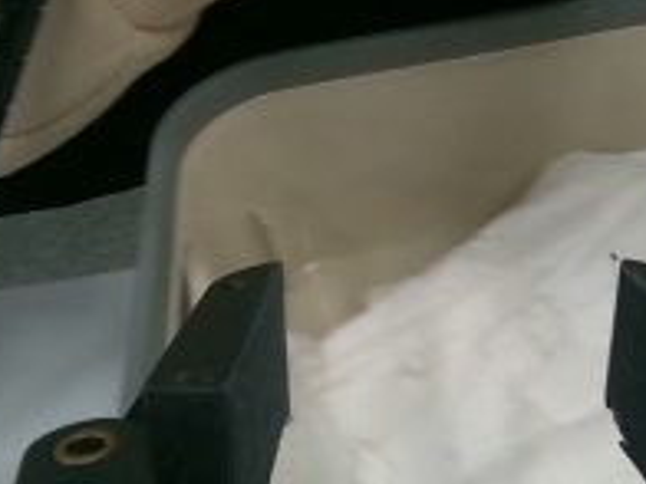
What distance separates the point at x=423, y=288 from the point at x=604, y=126? Answer in m. Reply in plain English.
Answer: Close to 0.090 m.
depth from camera for the point at x=545, y=192
Answer in m. Reply in plain English.
Answer: I'd say 0.222 m.
More than 0.4 m between the camera and the point at x=440, y=103? (Y/N)
Answer: N
What's the depth to the point at x=604, y=126? Answer in m. Reply in plain English.
Answer: That's 0.240 m.
Estimate how far from the lens the point at x=561, y=390 is. Answer in m. Reply in plain English.
Answer: Depth: 0.184 m.
At what distance from the camera does the point at x=189, y=284 appear? Answer in m. Reply in plain English.
Answer: Close to 0.197 m.
the depth at the point at x=423, y=288? Answer in m. Reply in plain English.
Answer: It's about 0.212 m away.
Guess how far the point at x=374, y=442 is from the lens. Answer in m. Reply in plain English.
Answer: About 0.189 m from the camera.
